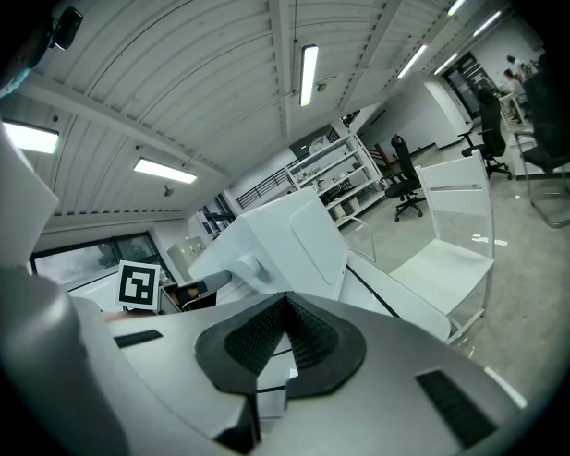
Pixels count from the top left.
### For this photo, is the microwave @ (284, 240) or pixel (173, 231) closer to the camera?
the microwave @ (284, 240)

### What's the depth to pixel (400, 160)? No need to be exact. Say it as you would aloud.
five feet

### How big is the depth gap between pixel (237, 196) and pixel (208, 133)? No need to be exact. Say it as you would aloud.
ten feet

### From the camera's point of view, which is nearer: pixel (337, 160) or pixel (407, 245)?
pixel (407, 245)

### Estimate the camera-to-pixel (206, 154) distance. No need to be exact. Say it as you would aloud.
eight feet

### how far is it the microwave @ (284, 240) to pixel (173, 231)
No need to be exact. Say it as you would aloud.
thirteen feet

